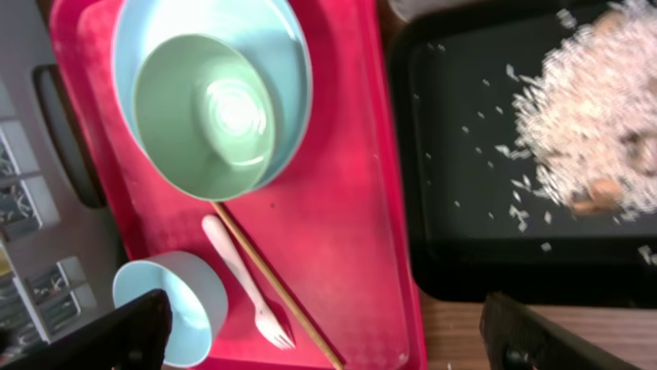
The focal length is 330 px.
From the camera, how far is pixel (278, 66)? Report lengths in centimeters. Round it. Don't use digits.
Twenty-five centimetres
From the camera, how far is pixel (549, 68)? Report lengths in centimeters. Round it. Don't use digits.
Twenty centimetres
From the camera, how far is pixel (109, 123)? Report lengths in centimeters. Round it. Don't use digits.
Thirty-three centimetres
From the camera, how far is pixel (228, 139)? Report lengths in centimeters. Round it. Don't use digits.
Twenty-nine centimetres
From the camera, how far is pixel (622, 49)? Report lengths in centimeters. Round it. Don't use digits.
Nineteen centimetres
From the camera, how far is pixel (653, 91)? Report lengths in centimeters. Round it. Don't use digits.
Nineteen centimetres
